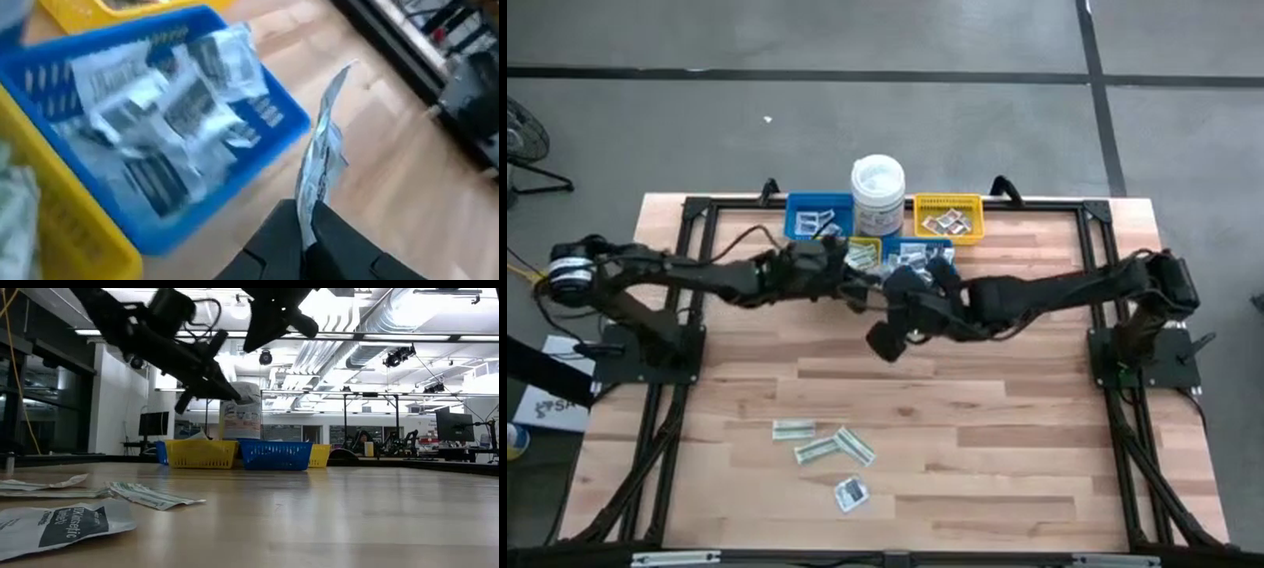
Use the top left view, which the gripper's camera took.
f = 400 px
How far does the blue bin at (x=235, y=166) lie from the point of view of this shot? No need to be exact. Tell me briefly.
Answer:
From the lens, the blue bin at (x=235, y=166) is about 0.24m away.
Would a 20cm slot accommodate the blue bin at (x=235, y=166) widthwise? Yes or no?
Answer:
Yes.
